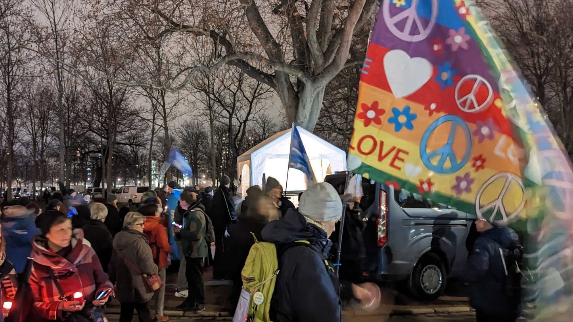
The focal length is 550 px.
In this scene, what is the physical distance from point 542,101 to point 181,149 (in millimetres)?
48289

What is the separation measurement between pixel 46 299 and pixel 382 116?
8.48ft

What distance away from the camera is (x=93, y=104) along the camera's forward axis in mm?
40913

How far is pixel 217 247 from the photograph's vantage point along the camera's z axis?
11.5 metres

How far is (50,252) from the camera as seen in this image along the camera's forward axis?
12.1ft

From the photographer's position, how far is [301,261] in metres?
2.48

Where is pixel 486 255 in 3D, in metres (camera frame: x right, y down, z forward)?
(1.69, 0.80, 4.79)

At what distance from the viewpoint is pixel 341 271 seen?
914cm

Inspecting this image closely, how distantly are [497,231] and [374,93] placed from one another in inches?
110

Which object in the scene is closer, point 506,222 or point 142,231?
point 506,222

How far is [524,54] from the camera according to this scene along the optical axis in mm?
25949

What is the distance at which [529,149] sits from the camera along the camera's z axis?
7.39 feet

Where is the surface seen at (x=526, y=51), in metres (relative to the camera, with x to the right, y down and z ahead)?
(10.73, -4.92, 25.52)

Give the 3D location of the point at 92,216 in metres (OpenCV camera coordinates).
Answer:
(-2.74, 0.78, 7.61)

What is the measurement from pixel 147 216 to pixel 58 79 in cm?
1861

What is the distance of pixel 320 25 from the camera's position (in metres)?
15.2

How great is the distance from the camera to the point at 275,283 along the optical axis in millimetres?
2540

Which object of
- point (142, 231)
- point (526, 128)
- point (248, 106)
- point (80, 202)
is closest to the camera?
point (526, 128)

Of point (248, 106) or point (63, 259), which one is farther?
point (248, 106)

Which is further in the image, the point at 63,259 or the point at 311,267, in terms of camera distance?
the point at 63,259

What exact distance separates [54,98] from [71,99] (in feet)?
4.15

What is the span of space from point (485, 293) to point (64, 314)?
3.37 m

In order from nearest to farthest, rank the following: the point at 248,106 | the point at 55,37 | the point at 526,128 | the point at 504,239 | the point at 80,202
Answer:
the point at 526,128 < the point at 504,239 < the point at 80,202 < the point at 55,37 < the point at 248,106
